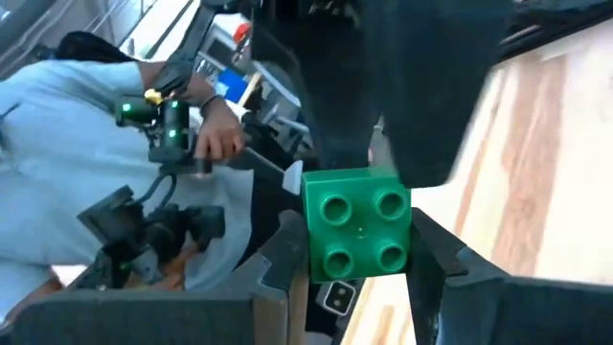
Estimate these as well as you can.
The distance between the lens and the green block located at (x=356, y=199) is 9.3 cm.
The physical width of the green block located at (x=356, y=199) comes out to 3.0 cm.
